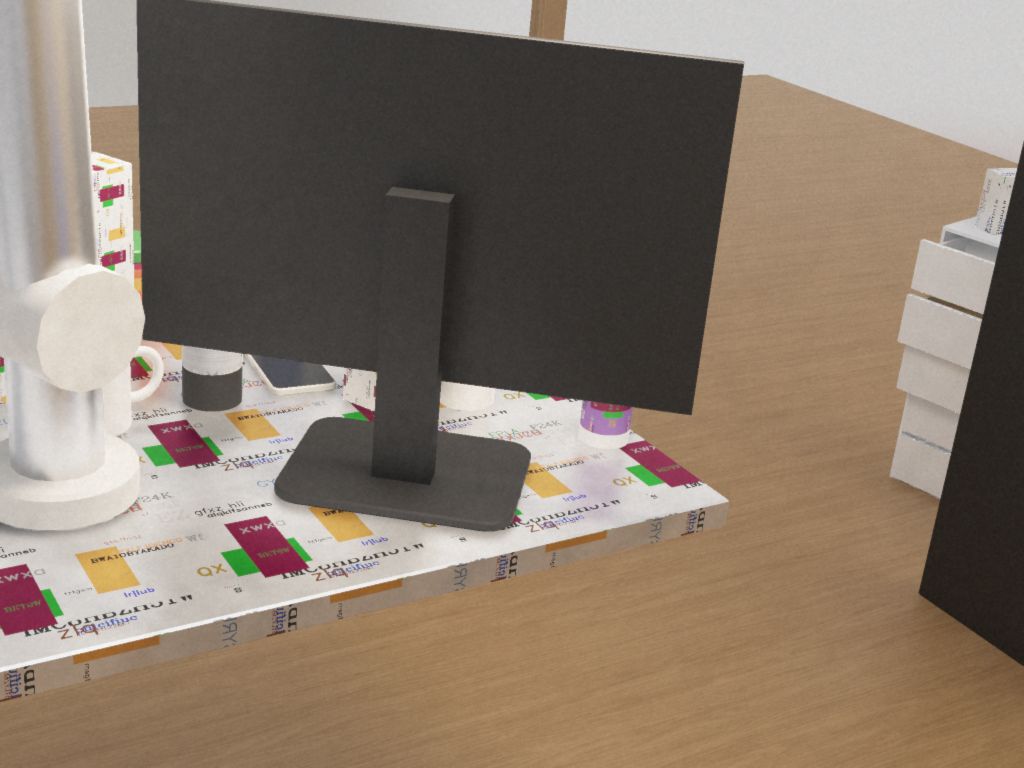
- What distance separates the monitor at pixel [428, 228] from the camera?
- ~1.25 m
- Which is farther from the spot the photo was taken from, the spot at [360, 382] or the spot at [343, 223]?
- the spot at [360, 382]
- What's the length of the vector from the monitor at pixel [428, 228] to the spot at [271, 361]?
- ~0.39 m
- I want to know how far the spot at [282, 272] is from the spot at [218, 374].
- ~0.19 m
- Find the depth of the spot at [208, 386].
- ~1.46 m
- Please tell me the depth of the spot at [282, 272] as seen from the camera.
- ~1.31 m
